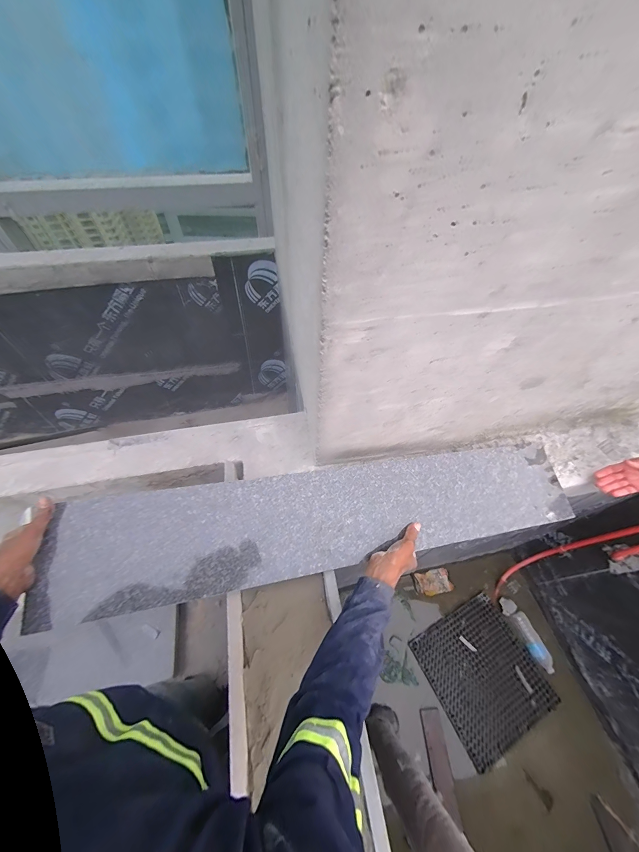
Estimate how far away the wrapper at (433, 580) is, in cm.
164.1
